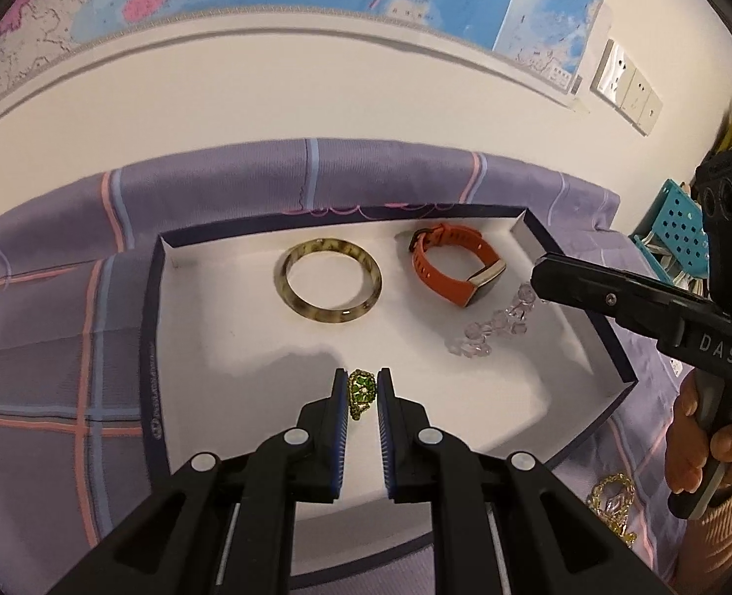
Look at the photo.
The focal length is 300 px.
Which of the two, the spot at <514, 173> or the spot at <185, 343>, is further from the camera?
the spot at <514, 173>
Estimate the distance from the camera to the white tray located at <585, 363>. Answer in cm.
~19.5 centimetres
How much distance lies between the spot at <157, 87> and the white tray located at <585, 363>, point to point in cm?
~39.1 centimetres
